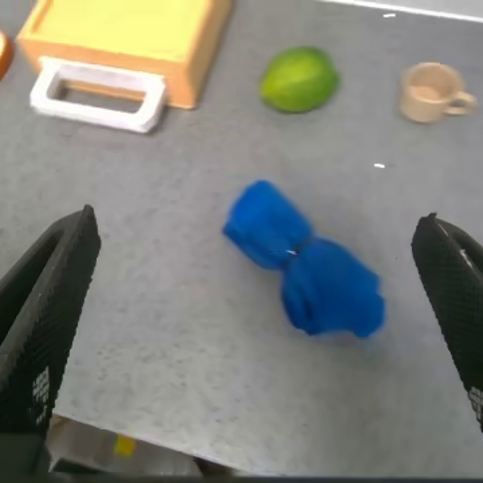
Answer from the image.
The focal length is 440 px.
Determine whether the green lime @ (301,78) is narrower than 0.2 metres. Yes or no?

Yes.

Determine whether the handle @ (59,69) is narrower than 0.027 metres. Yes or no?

No.

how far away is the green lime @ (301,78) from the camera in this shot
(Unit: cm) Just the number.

45.2

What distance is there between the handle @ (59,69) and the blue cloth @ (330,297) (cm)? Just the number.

39.0

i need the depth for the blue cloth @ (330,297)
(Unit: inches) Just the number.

15.0

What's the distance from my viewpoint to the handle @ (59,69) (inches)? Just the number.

19.5

